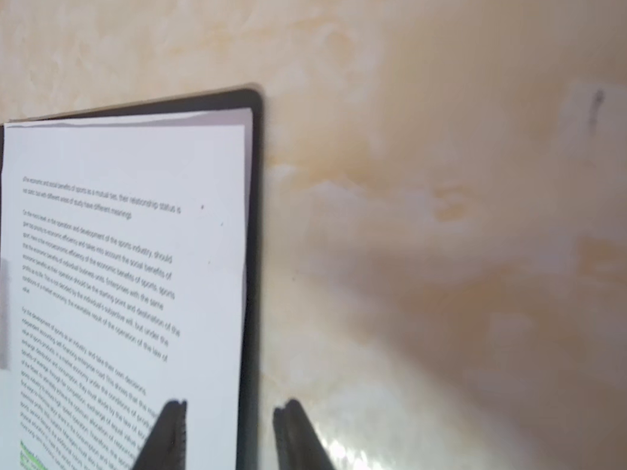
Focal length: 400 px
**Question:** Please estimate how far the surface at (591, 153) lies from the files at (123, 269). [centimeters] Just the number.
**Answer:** 16.2

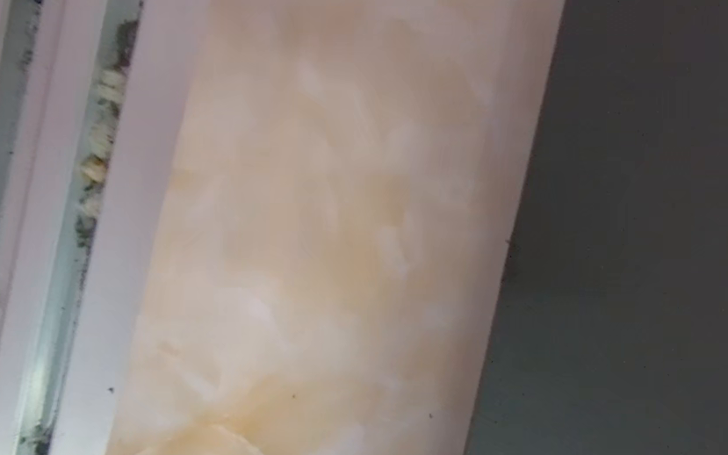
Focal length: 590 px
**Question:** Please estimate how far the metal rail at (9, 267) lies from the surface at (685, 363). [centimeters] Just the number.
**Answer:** 19.6

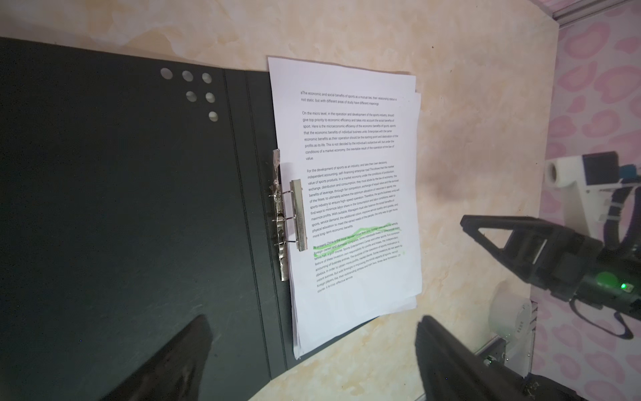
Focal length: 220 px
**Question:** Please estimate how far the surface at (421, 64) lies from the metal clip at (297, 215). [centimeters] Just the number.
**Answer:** 27.9

